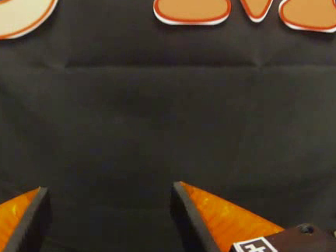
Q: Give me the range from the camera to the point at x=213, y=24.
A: 373 mm
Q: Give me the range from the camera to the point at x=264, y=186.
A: 562 mm
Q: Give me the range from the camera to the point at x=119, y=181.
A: 526 mm
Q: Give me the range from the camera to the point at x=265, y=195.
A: 577 mm
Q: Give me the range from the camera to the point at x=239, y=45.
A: 395 mm
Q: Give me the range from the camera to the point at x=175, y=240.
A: 649 mm
